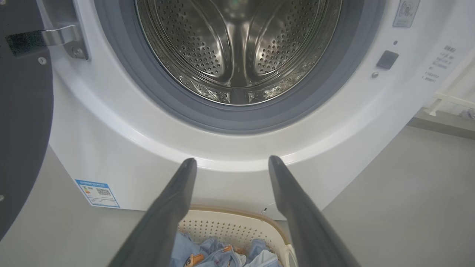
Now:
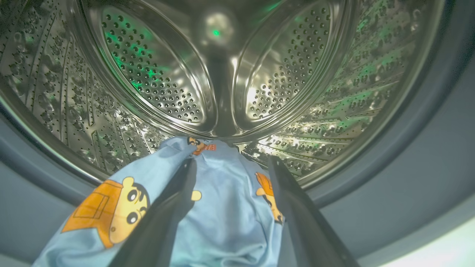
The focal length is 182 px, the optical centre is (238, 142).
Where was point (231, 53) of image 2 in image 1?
[245, 19]
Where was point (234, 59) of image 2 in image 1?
[247, 24]
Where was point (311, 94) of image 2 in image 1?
[305, 52]
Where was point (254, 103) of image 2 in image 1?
[261, 60]
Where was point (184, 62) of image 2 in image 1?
[212, 25]
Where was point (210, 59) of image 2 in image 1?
[231, 23]
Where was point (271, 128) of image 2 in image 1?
[274, 81]
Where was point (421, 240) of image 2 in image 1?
[331, 90]
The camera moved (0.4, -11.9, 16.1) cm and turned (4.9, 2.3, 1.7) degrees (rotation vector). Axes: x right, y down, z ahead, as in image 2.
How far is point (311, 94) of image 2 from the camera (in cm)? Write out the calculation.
Same point in image 1: (305, 52)
Lens distortion: small
With the camera's turn undone = (305, 52) rotated by (-4.9, -2.3, -1.7) degrees = (292, 70)
Disparity in y = 70 - 94 = -24 px
Pixels from centre = 70 - 142 = -72 px
Depth = (focal length * move down - pixels from centre * move ahead) / disparity = (182 * (-11.9) - (-72) * 16.1) / (-24) = (-2165.8 - (-1159.2)) / (-24) = -1006.6 / (-24) = 41.9 cm
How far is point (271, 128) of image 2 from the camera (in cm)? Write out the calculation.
Same point in image 1: (274, 81)
Lens distortion: small
With the camera's turn undone = (274, 81) rotated by (-4.9, -2.3, -1.7) degrees = (264, 97)
Disparity in y = 97 - 128 = -31 px
Pixels from centre = 97 - 142 = -45 px
Depth = (focal length * move down - pixels from centre * move ahead) / disparity = (182 * (-11.9) - (-45) * 16.1) / (-31) = (-2165.8 - (-724.5)) / (-31) = -1441.3 / (-31) = 46.5 cm
